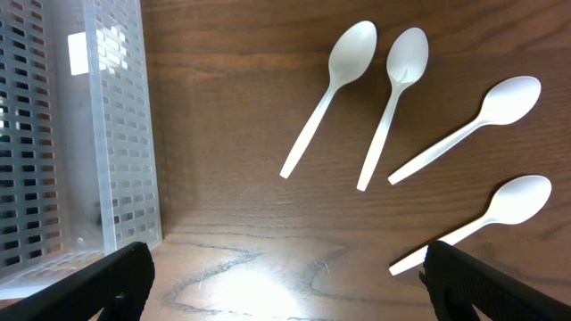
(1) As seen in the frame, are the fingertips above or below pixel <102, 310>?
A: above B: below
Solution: A
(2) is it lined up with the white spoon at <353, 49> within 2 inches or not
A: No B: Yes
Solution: A
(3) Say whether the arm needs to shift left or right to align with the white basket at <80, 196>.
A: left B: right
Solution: A
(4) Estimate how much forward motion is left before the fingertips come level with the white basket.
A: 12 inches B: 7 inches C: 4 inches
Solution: B
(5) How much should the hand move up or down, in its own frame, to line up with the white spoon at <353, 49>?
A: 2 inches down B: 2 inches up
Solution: B
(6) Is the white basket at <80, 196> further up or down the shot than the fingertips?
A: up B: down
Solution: A
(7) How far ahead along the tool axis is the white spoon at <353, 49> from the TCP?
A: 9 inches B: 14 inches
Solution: A
